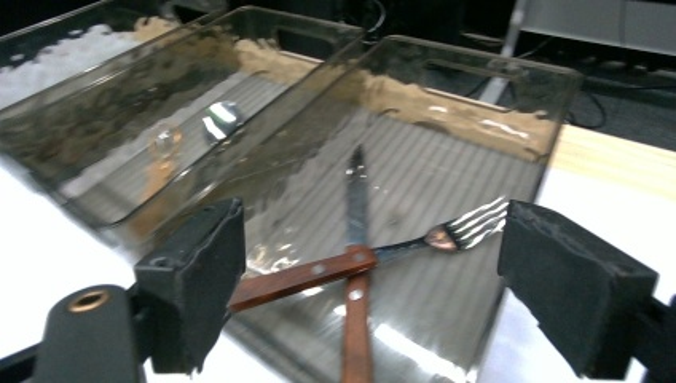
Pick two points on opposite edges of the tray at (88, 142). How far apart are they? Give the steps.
Actual span ≈ 27.4 cm
Edge pixels: (36, 182), (360, 32)
Span in the image = √((360 − 36)² + (182 − 32)²) = 357 px
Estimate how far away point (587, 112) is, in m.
1.396
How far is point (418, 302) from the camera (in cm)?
21.6
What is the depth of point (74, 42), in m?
0.402
